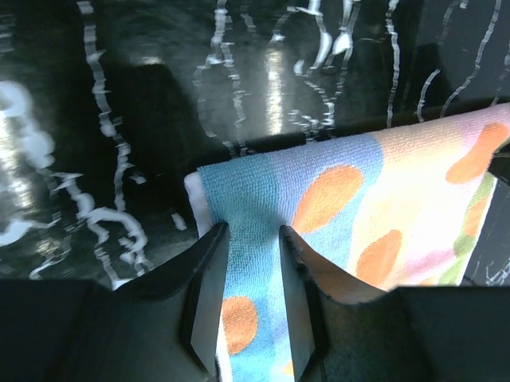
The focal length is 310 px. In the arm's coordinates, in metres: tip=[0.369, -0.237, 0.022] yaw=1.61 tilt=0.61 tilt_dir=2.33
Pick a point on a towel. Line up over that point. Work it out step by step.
Towel: at (390, 203)
Going straight down, the gripper lands at: (252, 234)
Gap right in the picture ≈ 0.096 m
Gap up in the picture ≈ -0.007 m, ignoring height (the point only appears above the landing spot because of the viewpoint)
Picture right, in the arm's axes = (cos(yaw), sin(yaw)) = (cos(1.61), sin(1.61)) = (-0.039, 0.999)
Picture up, in the arm's axes = (-sin(yaw), cos(yaw)) = (-0.999, -0.039)
Move = gap right × picture right + gap up × picture up = 0.096 × (-0.039, 0.999) + (-0.007) × (-0.999, -0.039) = (0.003, 0.096) m
Goal = tip + move = (0.369, -0.237) + (0.003, 0.096) = (0.372, -0.141) m
Length of the move = √(0.003² + 0.096²) = 0.096 m
Already lined up (within 0.02 m)? 0.096 ≥ 0.02, so no
